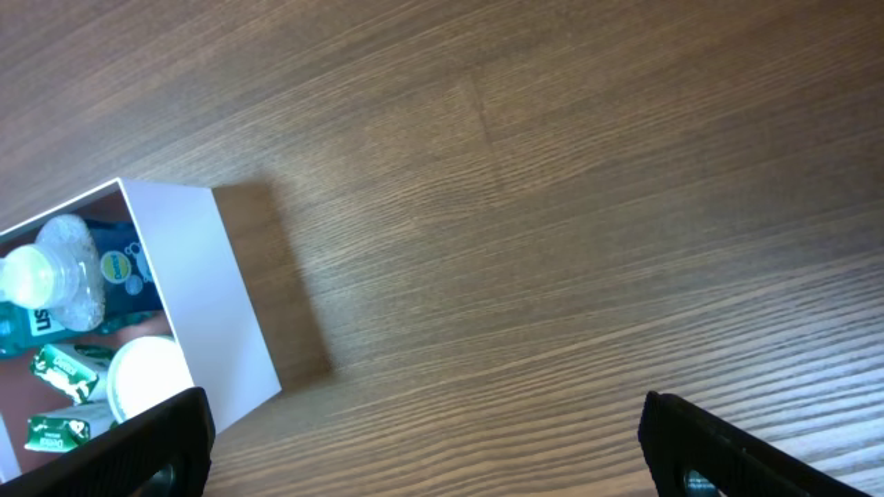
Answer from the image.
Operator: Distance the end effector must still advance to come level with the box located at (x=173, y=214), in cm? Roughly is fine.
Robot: The box located at (x=173, y=214) is 24 cm ahead.
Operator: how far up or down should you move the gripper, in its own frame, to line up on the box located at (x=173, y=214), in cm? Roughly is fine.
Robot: Move 5 cm down.
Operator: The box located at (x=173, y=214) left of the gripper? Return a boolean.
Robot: True
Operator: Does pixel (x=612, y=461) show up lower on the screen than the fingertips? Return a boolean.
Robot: True.
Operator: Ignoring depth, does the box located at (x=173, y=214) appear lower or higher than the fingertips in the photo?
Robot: The box located at (x=173, y=214) is higher in the photo.
